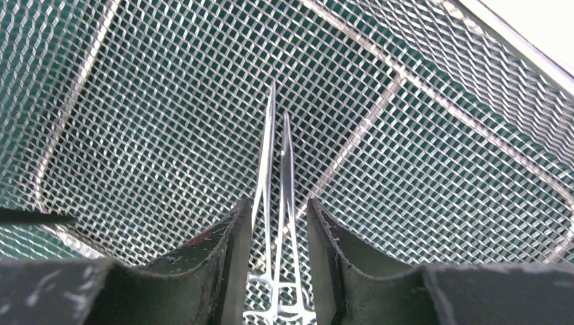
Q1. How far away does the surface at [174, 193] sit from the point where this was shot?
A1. 191 millimeters

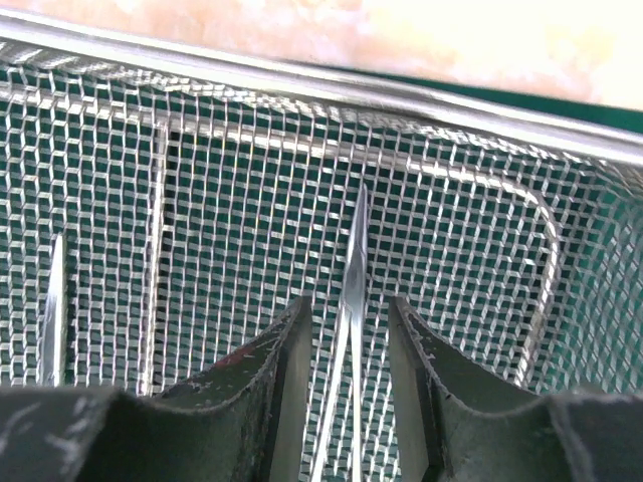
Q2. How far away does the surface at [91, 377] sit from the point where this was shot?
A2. 188 millimeters

